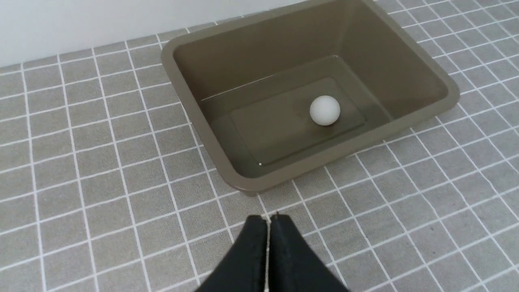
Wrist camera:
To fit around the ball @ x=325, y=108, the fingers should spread 1.6 inches.
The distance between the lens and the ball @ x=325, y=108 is 18.9 inches.
